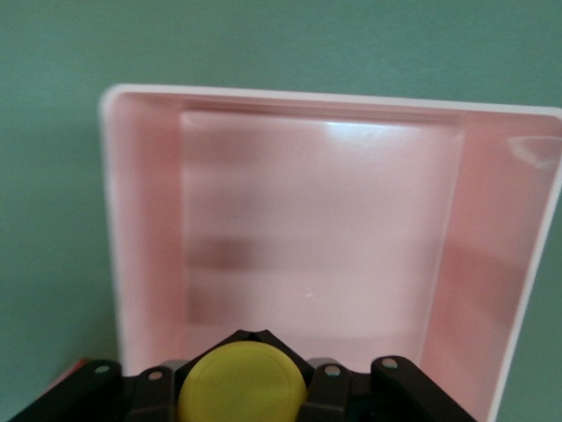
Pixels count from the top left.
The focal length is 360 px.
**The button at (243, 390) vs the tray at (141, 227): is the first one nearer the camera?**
Yes.

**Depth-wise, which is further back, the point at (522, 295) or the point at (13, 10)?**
point at (13, 10)

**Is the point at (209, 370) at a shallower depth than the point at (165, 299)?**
Yes.

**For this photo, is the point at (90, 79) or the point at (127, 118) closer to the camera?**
point at (127, 118)

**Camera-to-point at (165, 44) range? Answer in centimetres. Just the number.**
26.1

